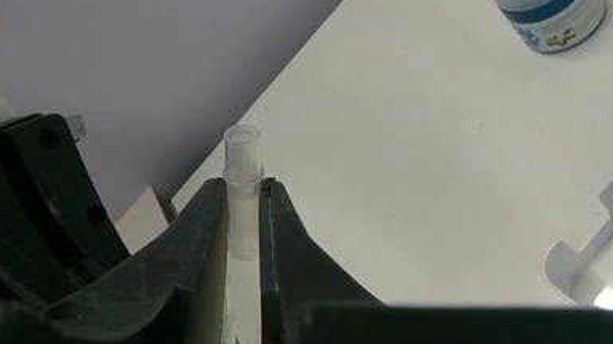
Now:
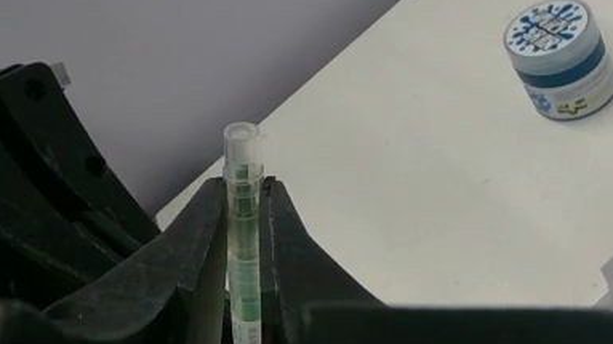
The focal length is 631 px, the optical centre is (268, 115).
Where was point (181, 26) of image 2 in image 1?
[166, 9]
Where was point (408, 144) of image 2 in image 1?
[404, 97]
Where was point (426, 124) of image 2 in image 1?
[419, 74]
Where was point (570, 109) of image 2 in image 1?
[559, 41]
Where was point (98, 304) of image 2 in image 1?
on the gripper
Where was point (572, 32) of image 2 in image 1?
out of view
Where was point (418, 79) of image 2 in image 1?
[407, 30]
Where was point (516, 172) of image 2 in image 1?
[511, 110]
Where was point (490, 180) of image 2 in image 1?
[486, 122]
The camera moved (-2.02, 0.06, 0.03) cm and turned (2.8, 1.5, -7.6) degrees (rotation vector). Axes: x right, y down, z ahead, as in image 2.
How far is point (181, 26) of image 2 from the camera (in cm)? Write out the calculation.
Same point in image 1: (166, 9)
Lens distortion: small
With the camera's turn undone = (166, 9) rotated by (-2.8, -1.5, 7.6) degrees = (163, 26)
Shift in x = 163 − 181 = -18 px
Pixels from centre = 163 − 268 = -105 px
Depth = (focal length × move right − pixels from centre × move ahead) ÷ shift = (631 × (-2.02) − (-105) × 0.03) ÷ (-18) = (-1274.62 − (-3.15)) ÷ (-18) = -1271.47 ÷ (-18) = 70.6 cm
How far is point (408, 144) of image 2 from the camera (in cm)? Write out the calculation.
Same point in image 1: (404, 97)
Lens distortion: small
With the camera's turn undone = (404, 97) rotated by (-2.8, -1.5, 7.6) degrees = (386, 145)
Shift in x = 386 − 408 = -22 px
Pixels from centre = 386 − 268 = 118 px
Depth = (focal length × move right − pixels from centre × move ahead) ÷ shift = (631 × (-2.02) − 118 × 0.03) ÷ (-22) = (-1274.62 − 3.54) ÷ (-22) = -1278.16 ÷ (-22) = 58.1 cm
